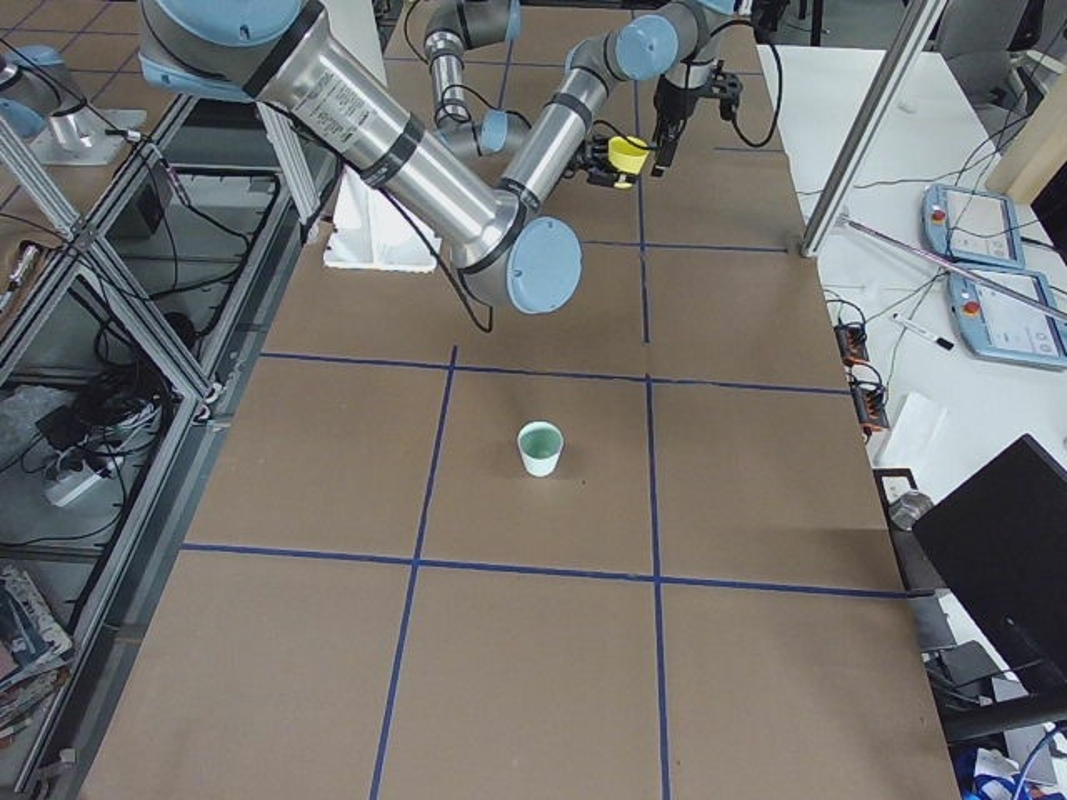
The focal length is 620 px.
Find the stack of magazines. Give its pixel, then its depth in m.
(35, 647), 1.520 m
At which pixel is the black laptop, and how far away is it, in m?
(1001, 535), 0.824 m
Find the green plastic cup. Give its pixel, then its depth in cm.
(541, 442), 112.6 cm
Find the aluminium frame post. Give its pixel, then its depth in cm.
(917, 25), 101.3 cm
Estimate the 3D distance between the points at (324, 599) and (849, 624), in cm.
83.0
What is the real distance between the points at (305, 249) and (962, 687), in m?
1.536
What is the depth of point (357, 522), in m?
1.061
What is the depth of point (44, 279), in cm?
143.7
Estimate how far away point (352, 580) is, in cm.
100.5
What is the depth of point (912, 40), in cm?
102.9
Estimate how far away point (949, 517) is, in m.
0.915
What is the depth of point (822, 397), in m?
1.212
